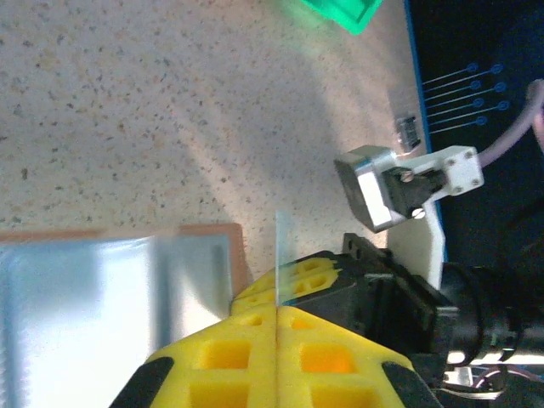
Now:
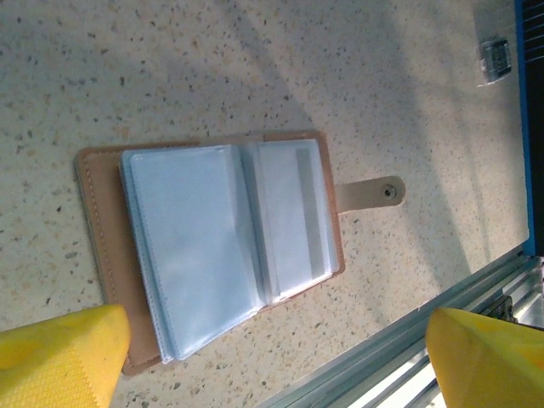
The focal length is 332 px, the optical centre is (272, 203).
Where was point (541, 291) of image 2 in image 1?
hidden
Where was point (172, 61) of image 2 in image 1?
[94, 147]
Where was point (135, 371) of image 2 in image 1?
out of view
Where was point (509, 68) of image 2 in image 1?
[419, 140]
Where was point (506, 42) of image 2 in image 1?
[414, 118]
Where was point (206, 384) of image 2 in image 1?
out of view
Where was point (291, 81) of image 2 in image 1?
[229, 162]
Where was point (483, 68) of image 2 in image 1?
[399, 140]
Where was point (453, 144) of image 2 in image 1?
hidden
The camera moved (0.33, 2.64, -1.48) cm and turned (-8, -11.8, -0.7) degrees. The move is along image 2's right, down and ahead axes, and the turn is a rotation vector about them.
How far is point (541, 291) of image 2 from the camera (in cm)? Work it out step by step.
In image 1: hidden, so can't triangulate
Depth by eye ≈ 60.8 cm
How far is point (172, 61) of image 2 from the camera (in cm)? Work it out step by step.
In image 1: (94, 147)
Lens distortion: small
With the camera's turn undone = (94, 147) rotated by (8, 11.8, 0.7) degrees = (171, 103)
Shift in y = 103 − 61 = 42 px
Pixels from centre = 103 − 203 = -100 px
Depth = (focal length × move down − pixels from centre × move ahead) ÷ shift = (332 × 2.64 − (-100) × (-1.48)) ÷ 42 = (876.48 − 148) ÷ 42 = 728.48 ÷ 42 = 17.3 cm
